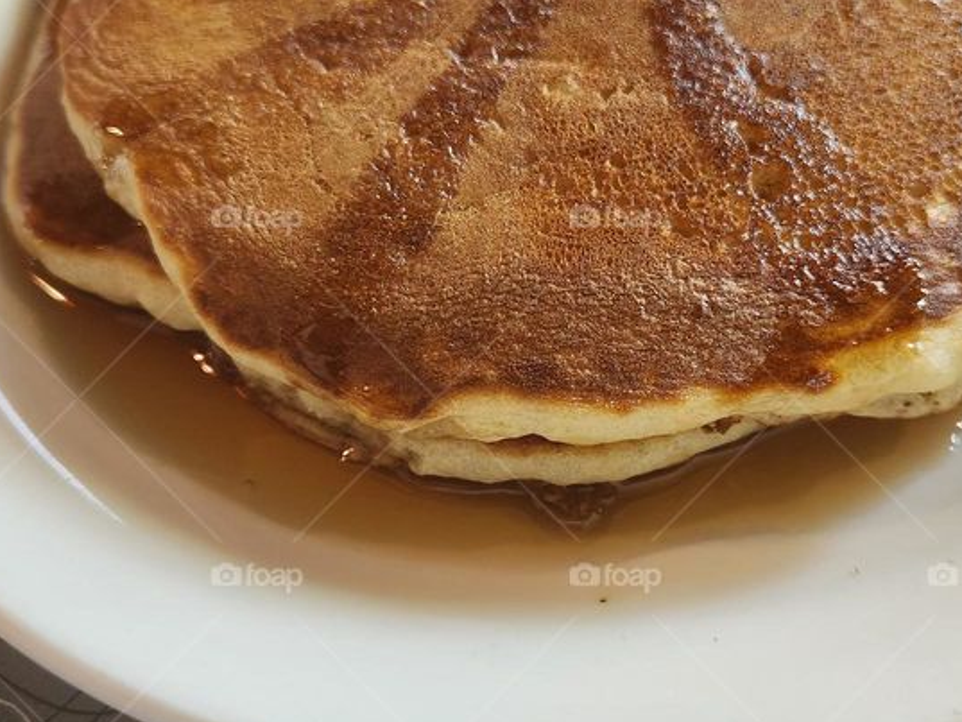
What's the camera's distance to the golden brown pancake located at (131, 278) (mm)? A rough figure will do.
226

